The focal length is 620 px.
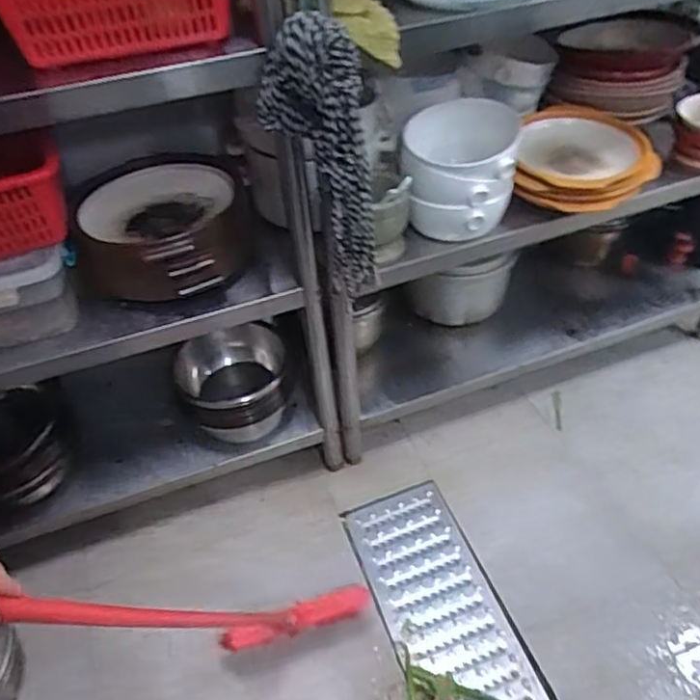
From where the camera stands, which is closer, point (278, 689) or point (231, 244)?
point (231, 244)

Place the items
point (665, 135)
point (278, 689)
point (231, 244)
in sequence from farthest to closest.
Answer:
1. point (665, 135)
2. point (278, 689)
3. point (231, 244)

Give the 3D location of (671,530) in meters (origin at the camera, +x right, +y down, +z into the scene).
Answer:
(0.762, 0.428, 1.466)

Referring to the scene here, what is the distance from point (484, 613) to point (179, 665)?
0.662 metres

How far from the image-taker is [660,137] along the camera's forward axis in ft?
5.105

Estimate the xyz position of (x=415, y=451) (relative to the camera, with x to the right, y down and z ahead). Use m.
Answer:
(0.174, 0.272, 1.660)

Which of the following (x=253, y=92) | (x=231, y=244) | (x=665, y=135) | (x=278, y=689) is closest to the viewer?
(x=253, y=92)

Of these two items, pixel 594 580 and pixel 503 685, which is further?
pixel 594 580

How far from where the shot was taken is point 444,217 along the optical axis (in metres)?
1.203

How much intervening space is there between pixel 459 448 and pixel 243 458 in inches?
22.66

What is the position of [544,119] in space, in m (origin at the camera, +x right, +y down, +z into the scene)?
(0.448, -0.533, 1.428)

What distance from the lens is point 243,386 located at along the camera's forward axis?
5.050 ft

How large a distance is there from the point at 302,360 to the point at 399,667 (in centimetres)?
69.3

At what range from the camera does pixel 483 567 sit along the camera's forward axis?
4.771ft

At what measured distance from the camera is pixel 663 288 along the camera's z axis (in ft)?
6.018

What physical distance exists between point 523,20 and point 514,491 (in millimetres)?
1066

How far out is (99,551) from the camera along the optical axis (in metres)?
1.508

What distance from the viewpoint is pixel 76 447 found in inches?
56.70

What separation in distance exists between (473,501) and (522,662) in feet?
1.272

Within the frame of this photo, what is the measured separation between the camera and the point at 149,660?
1.307 m

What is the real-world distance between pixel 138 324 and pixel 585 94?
1083mm

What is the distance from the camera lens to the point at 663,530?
57.87 inches

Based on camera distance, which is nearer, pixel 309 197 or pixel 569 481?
pixel 309 197
